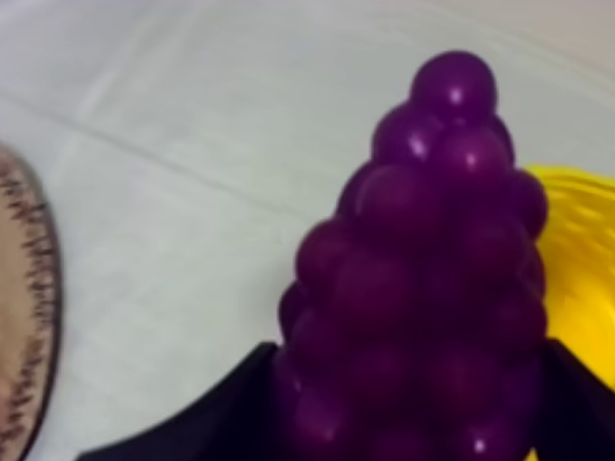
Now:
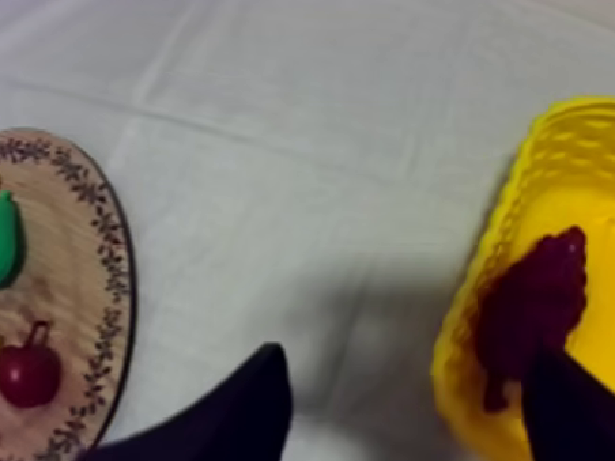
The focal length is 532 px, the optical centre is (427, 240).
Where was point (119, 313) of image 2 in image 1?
[41, 342]
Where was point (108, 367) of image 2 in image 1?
[28, 396]
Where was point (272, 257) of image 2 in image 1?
[195, 300]
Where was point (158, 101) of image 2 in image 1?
[100, 118]
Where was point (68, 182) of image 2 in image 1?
[6, 198]
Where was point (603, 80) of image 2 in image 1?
[576, 128]
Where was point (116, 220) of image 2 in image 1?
[45, 245]
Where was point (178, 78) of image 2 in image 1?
[122, 95]
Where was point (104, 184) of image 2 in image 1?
[38, 204]
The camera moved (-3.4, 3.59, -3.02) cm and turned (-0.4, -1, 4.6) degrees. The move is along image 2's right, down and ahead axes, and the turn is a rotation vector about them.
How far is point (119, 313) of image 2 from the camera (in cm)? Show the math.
Same point in image 1: (41, 342)
Lens distortion: too large to triangulate
Depth by eye ~ 31.0 cm
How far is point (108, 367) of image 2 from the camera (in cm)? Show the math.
Same point in image 1: (28, 396)
Lens distortion: too large to triangulate
Depth by eye ~ 30.0 cm
